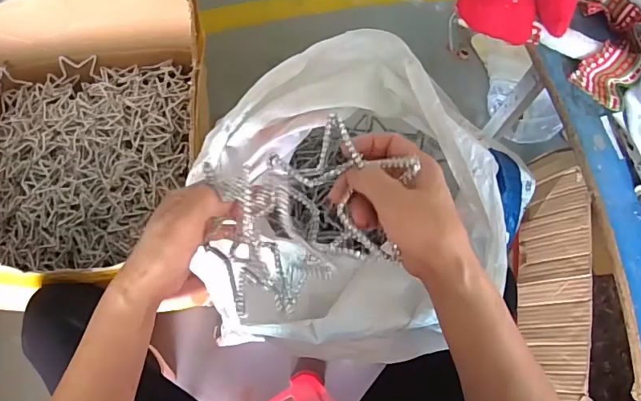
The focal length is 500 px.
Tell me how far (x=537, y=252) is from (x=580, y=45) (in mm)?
416

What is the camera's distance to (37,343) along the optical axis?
0.535m

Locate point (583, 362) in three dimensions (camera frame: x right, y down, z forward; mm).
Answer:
(422, 228, 665)

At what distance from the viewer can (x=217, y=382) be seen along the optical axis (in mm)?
989

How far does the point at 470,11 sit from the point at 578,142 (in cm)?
18.1

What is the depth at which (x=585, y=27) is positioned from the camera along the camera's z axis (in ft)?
1.837

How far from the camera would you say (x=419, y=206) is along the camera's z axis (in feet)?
1.151

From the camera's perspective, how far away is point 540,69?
20.43 inches

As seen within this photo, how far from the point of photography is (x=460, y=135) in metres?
0.498

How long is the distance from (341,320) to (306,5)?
36.59 inches

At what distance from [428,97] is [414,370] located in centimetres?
34.0

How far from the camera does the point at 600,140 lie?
49.3 cm

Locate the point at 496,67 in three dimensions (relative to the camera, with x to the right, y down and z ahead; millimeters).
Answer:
(483, -362, 1244)

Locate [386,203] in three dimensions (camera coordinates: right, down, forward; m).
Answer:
(0.049, 0.001, 0.365)

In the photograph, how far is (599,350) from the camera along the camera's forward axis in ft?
3.087

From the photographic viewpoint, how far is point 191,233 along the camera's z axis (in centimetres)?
36.9
